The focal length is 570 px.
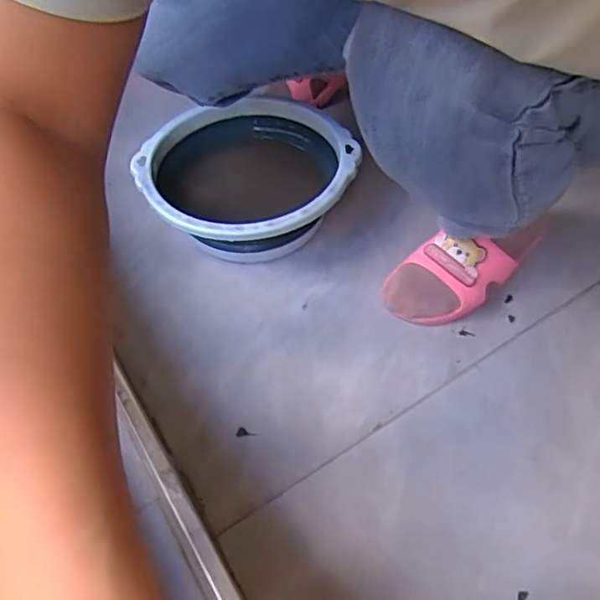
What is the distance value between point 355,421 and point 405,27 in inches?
13.86

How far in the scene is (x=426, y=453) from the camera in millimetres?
517

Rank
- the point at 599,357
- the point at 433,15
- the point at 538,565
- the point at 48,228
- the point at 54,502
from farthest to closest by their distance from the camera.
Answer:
the point at 599,357 → the point at 538,565 → the point at 433,15 → the point at 48,228 → the point at 54,502

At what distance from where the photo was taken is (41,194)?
0.208m

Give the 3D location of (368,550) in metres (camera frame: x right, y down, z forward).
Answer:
(0.056, 0.205, 0.472)

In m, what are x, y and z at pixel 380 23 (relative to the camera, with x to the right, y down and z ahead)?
(0.043, -0.146, 0.303)

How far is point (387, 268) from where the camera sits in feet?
2.174

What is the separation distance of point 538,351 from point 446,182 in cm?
30.1

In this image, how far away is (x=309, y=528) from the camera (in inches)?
18.94

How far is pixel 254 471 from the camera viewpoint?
1.677 feet

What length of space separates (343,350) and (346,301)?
6.4 cm

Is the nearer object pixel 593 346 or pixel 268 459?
pixel 268 459

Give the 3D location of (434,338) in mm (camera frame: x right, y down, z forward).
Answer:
(139, 40, 596)

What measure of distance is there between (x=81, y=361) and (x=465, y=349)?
1.486ft

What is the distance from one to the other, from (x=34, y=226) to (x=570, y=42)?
225mm

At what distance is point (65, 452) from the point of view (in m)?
0.170

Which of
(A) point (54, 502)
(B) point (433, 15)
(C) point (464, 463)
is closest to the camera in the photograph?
(A) point (54, 502)

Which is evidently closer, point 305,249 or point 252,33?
point 252,33

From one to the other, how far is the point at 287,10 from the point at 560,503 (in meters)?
0.492

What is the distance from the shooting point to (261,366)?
580 mm

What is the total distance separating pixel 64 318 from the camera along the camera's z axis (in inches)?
7.64

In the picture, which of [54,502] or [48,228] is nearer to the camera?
[54,502]

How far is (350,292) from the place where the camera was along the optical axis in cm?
63.2
